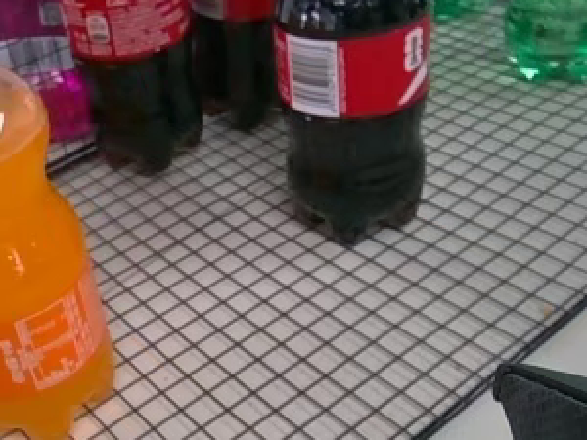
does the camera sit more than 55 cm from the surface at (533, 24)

no

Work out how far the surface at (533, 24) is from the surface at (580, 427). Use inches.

about 14.7 in

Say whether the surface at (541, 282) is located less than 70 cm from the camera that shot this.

yes

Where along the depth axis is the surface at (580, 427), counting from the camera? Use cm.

about 8.9 cm

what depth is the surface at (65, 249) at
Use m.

about 0.236 m

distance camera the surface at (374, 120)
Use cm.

about 31.1 cm

